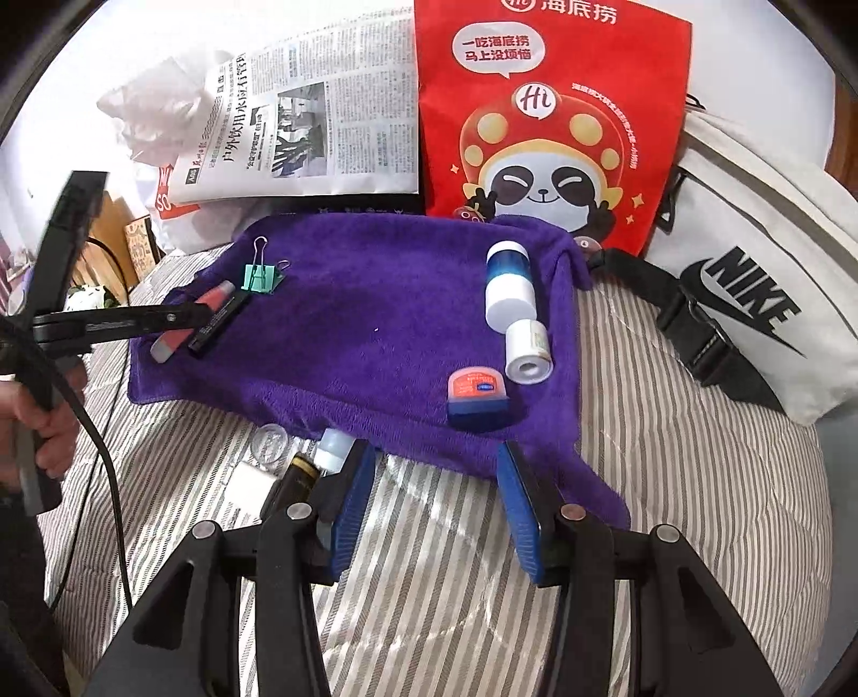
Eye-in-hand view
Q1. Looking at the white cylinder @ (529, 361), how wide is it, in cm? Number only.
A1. 2.7

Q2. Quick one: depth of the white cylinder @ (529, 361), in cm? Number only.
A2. 19.3

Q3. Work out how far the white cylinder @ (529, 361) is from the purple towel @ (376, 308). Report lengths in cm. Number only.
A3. 12.9

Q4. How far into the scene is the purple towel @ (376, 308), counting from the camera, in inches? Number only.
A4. 10.1

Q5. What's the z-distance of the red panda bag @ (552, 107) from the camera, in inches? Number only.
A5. 7.7

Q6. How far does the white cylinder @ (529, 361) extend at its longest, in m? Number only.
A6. 0.041

